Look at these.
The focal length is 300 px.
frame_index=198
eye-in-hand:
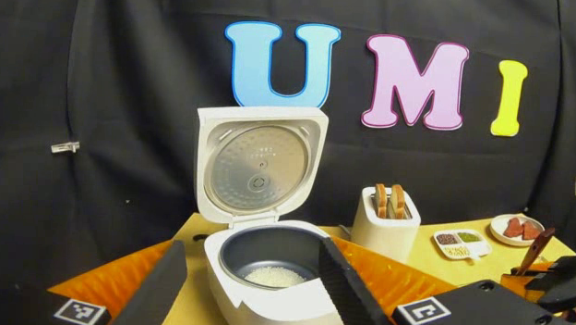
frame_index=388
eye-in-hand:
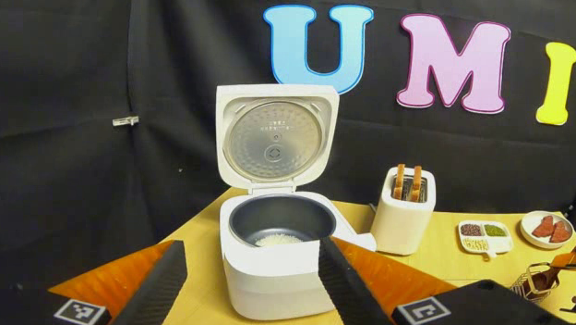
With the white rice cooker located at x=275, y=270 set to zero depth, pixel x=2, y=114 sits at thirteen centimetres.
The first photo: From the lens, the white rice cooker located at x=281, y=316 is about thirty centimetres away.
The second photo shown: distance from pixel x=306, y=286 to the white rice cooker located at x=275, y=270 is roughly seven centimetres
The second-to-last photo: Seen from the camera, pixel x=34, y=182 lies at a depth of sixty-one centimetres.
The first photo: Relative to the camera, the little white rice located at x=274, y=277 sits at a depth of fifty-four centimetres.
